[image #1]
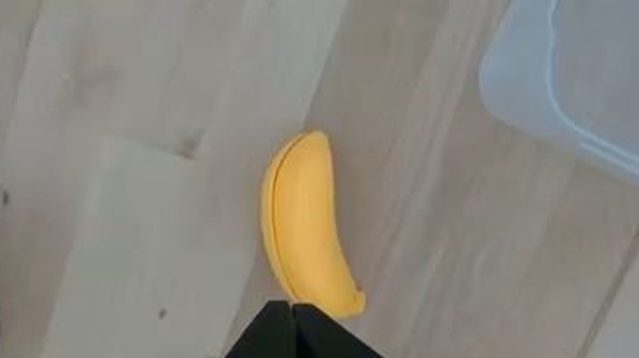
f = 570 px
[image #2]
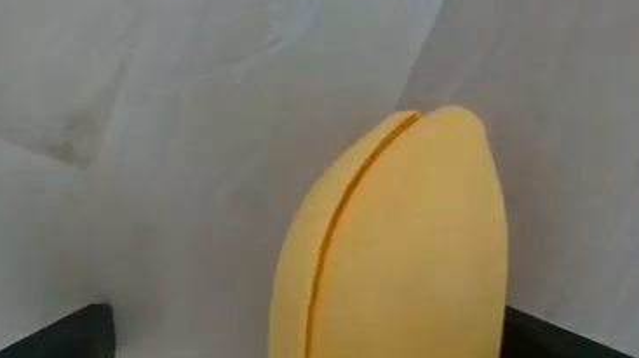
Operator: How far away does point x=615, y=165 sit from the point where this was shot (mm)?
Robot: Estimated at 91 mm.
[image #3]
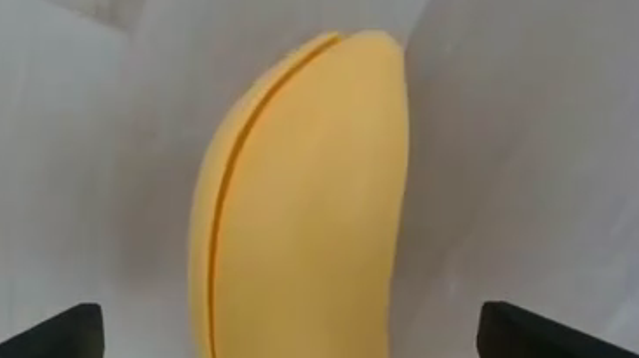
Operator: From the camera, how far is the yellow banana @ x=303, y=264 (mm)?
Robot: 87 mm.
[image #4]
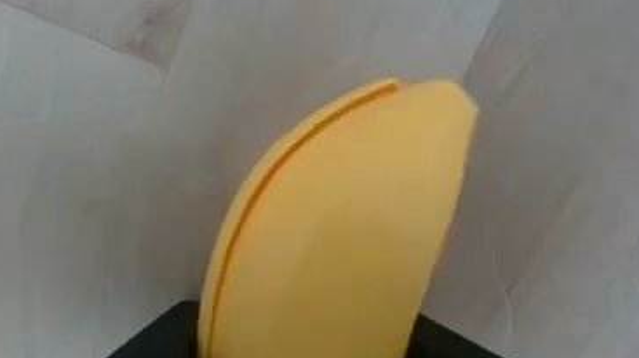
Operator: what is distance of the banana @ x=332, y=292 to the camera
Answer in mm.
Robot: 70 mm or so.
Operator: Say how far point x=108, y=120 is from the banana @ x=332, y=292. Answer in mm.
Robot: Around 48 mm.
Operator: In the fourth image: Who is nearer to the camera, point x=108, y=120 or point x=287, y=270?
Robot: I'd say point x=287, y=270.
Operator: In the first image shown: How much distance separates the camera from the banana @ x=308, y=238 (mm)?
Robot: About 263 mm from the camera.
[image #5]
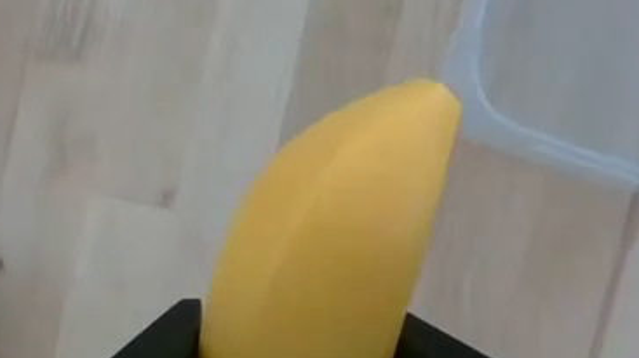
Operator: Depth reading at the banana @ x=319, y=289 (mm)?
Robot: It's roughly 73 mm from the lens.
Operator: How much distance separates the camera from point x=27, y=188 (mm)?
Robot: I'd estimate 279 mm.
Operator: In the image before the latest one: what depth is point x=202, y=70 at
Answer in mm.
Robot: Looks like 91 mm.
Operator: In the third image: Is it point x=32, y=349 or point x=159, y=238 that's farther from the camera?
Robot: Probably point x=159, y=238.
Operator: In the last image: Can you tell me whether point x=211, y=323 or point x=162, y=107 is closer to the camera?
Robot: Pretty sure it's point x=211, y=323.
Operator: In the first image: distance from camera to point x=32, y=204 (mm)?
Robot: 267 mm from the camera.
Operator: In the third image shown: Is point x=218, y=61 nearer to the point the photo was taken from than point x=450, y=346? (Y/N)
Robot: Y
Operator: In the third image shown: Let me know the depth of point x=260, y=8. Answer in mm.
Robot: Approximately 99 mm.
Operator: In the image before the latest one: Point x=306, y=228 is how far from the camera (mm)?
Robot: Looks like 70 mm.
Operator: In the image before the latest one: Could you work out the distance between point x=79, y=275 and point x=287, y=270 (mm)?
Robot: Approximately 47 mm.
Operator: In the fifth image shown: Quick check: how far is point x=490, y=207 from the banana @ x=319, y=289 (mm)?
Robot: Straight line: 248 mm.
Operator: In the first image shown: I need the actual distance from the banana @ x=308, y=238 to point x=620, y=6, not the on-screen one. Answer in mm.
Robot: Around 190 mm, point to point.
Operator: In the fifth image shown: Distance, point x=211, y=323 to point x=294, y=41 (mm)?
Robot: I get 239 mm.
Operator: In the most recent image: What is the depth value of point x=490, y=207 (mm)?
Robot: About 305 mm from the camera.
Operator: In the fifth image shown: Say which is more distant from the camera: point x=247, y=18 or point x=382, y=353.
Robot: Point x=247, y=18 sits farther back.
